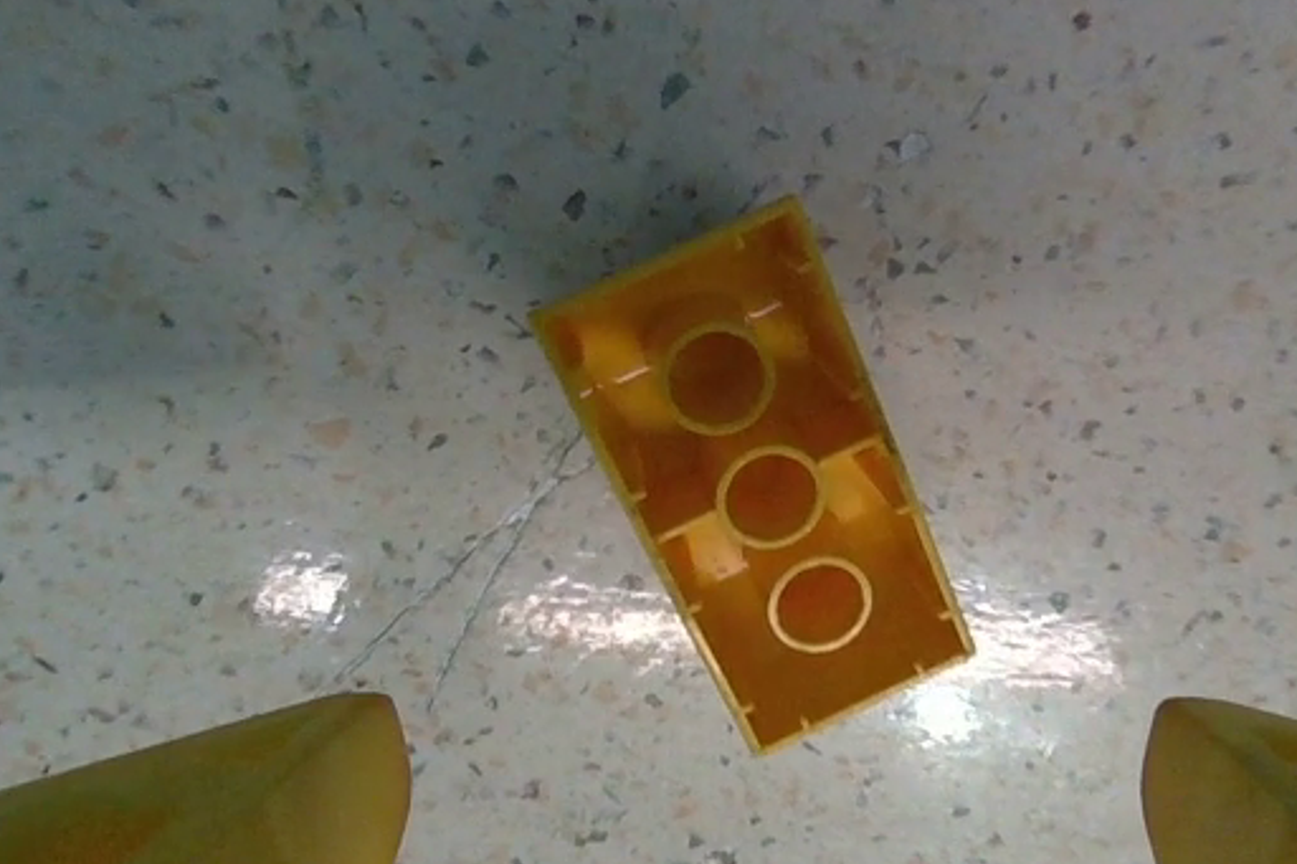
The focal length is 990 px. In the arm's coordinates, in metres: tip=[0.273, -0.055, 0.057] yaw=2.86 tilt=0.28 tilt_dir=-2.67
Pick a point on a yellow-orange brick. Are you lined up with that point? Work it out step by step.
Yellow-orange brick: at (753, 472)
Spot straight below the gripper: (718, 589)
Offset right in the picture ≈ 0.005 m
Offset up in the picture ≈ 0.016 m
Picture right, in the arm's axes = (cos(yaw), sin(yaw)) = (cos(2.86), sin(2.86)) = (-0.961, 0.278)
Picture up, in the arm's axes = (-sin(yaw), cos(yaw)) = (-0.278, -0.961)
Move = offset right * picture right + offset up * picture up = 0.005 * (-0.961, 0.278) + 0.016 * (-0.278, -0.961) = (-0.009, -0.014) m
Goal = tip + move = (0.273, -0.055) + (-0.009, -0.014) = (0.264, -0.069) m
Distance to move = sqrt((-0.009)^2 + (-0.014)^2) = 0.017 m
Lined up (within 0.02 m)? 0.017 < 0.02, so yes
